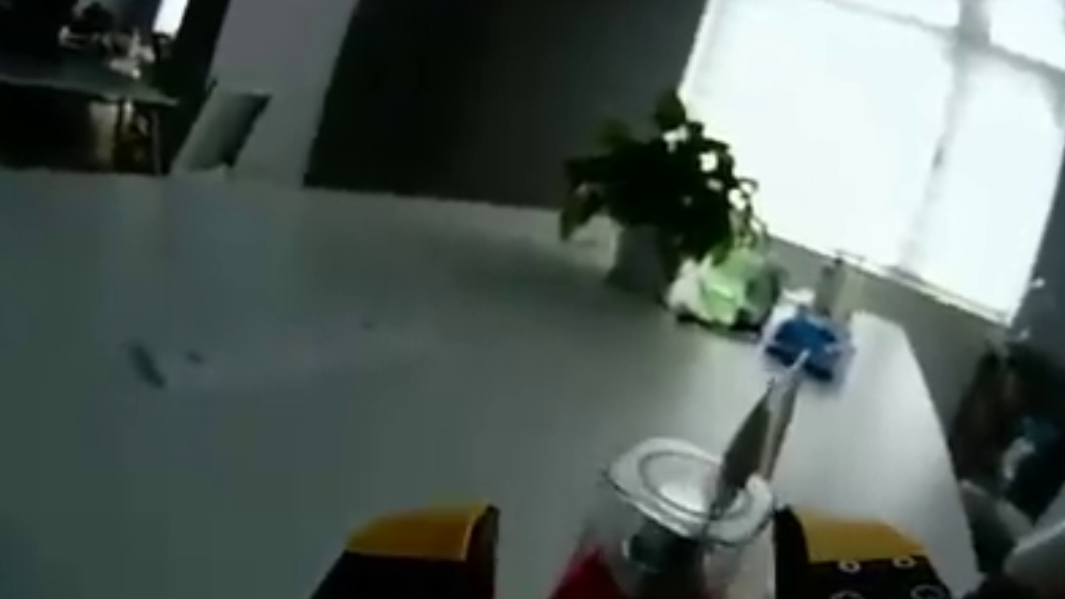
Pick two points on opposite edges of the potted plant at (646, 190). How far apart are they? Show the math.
Physical size ≈ 31.1 cm
Opposite edges: (609, 126), (687, 260)
Apparent size = √((687 - 609)² + (260 - 126)²) = 155 px
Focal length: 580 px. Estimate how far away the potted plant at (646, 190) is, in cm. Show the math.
Depth = focal length · physical size / apparent size = 580 · 31.1 / 155 = 116.4 cm
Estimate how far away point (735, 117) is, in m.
2.484
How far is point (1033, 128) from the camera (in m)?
1.958
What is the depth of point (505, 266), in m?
0.948
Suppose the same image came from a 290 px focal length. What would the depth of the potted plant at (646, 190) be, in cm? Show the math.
Depth = focal length · physical size / apparent size = 290 · 31.1 / 155 = 58.2 cm
